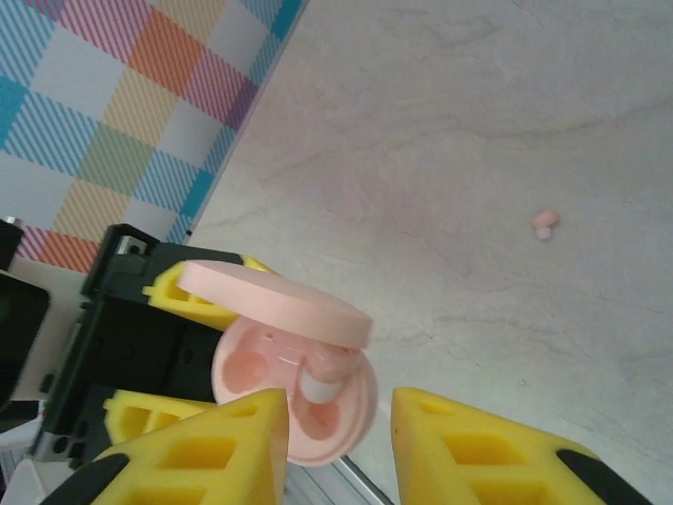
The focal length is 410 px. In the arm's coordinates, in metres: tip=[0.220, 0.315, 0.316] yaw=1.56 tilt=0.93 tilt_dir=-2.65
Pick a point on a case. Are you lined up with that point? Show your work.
Case: at (276, 300)
Spot straight below the gripper: (543, 394)
Offset right in the picture ≈ -0.008 m
Offset up in the picture ≈ 0.024 m
Picture right, in the arm's axes = (cos(yaw), sin(yaw)) = (cos(1.56), sin(1.56)) = (0.011, 1.000)
Picture up, in the arm's axes = (-sin(yaw), cos(yaw)) = (-1.000, 0.011)
Move = offset right × picture right + offset up × picture up = -0.008 × (0.011, 1.000) + 0.024 × (-1.000, 0.011) = (-0.024, -0.008) m
Target = tip + move = (0.220, 0.315) + (-0.024, -0.008) = (0.196, 0.307) m
Length of the move = √((-0.024)² + (-0.008)²) = 0.025 m
Lined up (within 0.02 m)? 0.025 ≥ 0.02, so no
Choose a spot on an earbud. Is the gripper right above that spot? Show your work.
Earbud: at (323, 382)
Spot straight below the gripper: (543, 394)
Offset right in the picture ≈ -0.013 m
Offset up in the picture ≈ 0.006 m
Picture right, in the arm's axes = (cos(yaw), sin(yaw)) = (cos(1.56), sin(1.56)) = (0.011, 1.000)
Picture up, in the arm's axes = (-sin(yaw), cos(yaw)) = (-1.000, 0.011)
Move = offset right × picture right + offset up × picture up = -0.013 × (0.011, 1.000) + 0.006 × (-1.000, 0.011) = (-0.006, -0.013) m
Target = tip + move = (0.220, 0.315) + (-0.006, -0.013) = (0.214, 0.302) m
Length of the move = √((-0.006)² + (-0.013)²) = 0.014 m
Lined up (within 0.02 m)? 0.014 < 0.02, so yes
